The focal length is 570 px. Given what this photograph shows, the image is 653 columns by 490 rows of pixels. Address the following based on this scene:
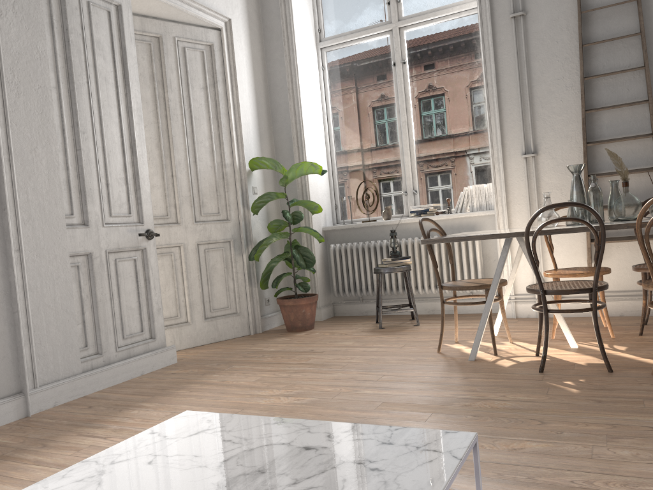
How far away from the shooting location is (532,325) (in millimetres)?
4466

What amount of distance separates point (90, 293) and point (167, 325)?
3.62 feet

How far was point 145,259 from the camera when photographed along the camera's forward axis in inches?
164

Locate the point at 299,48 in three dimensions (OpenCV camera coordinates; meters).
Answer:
(-0.27, -2.02, 5.69)

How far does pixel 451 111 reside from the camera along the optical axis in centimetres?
549

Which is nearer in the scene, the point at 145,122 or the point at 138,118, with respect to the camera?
the point at 138,118

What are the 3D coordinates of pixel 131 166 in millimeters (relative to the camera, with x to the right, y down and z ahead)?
(-1423, -609, 4117)

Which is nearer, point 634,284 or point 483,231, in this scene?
point 483,231

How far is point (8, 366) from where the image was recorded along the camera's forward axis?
3150 mm

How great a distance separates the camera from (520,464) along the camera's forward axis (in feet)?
6.53

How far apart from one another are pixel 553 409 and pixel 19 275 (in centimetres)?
292

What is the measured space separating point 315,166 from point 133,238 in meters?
1.79

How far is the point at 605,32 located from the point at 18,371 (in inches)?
186

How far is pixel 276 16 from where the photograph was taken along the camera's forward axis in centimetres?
570

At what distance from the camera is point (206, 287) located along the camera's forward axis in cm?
499

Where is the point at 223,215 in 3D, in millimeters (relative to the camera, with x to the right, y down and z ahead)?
(-934, -307, 5130)

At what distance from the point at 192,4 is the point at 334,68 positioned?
1.74 metres

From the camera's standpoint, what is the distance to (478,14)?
190 inches

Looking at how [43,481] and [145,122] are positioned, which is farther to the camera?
[145,122]

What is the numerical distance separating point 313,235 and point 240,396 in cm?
232

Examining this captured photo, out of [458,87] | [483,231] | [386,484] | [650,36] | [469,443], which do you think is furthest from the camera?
[458,87]

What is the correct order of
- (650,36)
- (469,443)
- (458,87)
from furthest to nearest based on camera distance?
(458,87) → (650,36) → (469,443)

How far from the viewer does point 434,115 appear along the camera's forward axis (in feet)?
18.3
